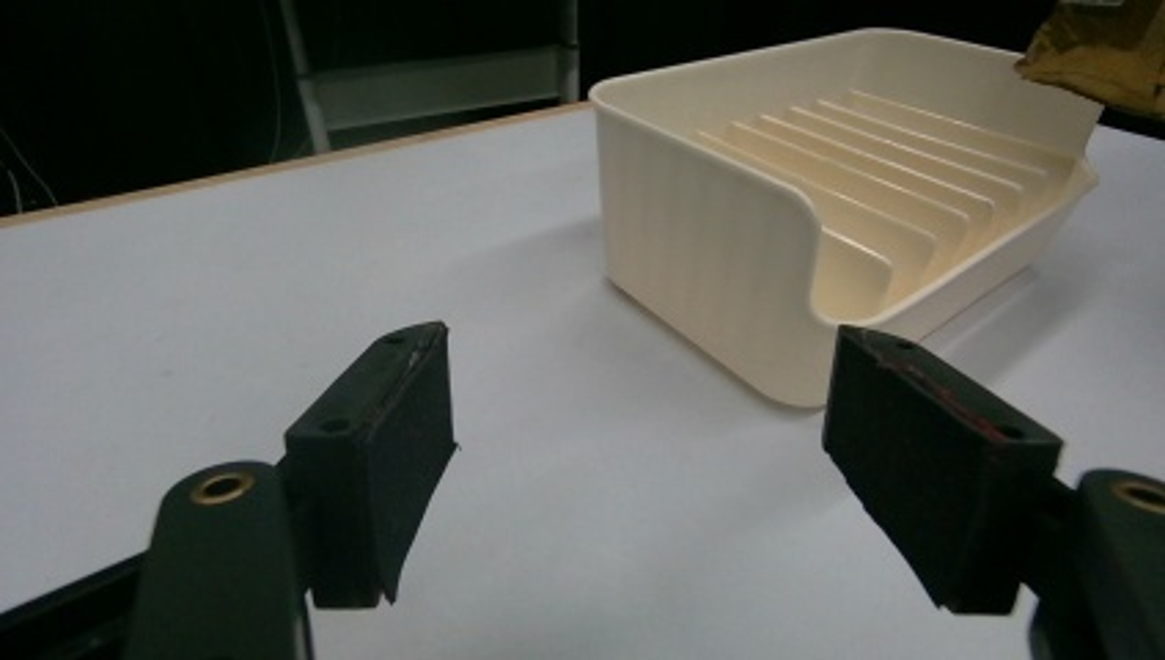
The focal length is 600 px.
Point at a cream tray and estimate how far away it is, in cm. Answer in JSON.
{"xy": [702, 235], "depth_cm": 22.4}
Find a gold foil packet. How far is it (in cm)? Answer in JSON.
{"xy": [1094, 56], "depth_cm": 24.1}
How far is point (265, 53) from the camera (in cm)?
142.5
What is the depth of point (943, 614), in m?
0.17
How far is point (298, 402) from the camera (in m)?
0.24
